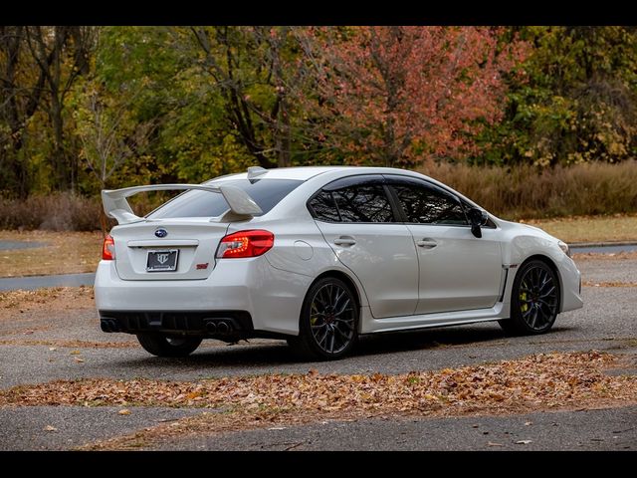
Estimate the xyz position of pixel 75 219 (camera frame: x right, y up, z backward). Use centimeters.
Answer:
(-841, 67, -4459)

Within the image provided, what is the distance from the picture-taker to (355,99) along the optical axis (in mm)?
36594

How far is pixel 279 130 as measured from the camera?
46719mm

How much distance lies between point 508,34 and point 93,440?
45002 millimetres

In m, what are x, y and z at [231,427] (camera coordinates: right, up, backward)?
(-0.50, -1.08, -7.39)

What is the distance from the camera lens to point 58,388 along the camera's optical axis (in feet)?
30.3

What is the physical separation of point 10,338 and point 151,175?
44.5 metres

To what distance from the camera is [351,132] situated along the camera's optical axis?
37094 mm

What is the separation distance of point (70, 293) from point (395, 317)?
9.16 m

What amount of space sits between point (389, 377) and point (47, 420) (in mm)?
2592

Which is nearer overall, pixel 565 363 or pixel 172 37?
pixel 565 363

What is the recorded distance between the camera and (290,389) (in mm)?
8820

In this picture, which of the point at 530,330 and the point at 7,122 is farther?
the point at 7,122

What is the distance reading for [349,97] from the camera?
37.2 meters

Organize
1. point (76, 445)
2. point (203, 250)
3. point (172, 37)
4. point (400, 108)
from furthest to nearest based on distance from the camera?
point (172, 37) > point (400, 108) > point (203, 250) > point (76, 445)

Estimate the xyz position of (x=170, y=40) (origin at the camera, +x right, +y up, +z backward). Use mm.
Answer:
(-5544, 7449, -48406)

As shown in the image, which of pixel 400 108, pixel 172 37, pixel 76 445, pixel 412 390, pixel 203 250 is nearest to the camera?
pixel 76 445

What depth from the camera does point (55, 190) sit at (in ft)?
191

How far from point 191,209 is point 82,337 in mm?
3213

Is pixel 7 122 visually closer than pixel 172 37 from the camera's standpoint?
No

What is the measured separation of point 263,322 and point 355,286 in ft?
3.54

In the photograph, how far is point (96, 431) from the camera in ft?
24.3

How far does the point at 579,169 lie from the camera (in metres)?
42.0
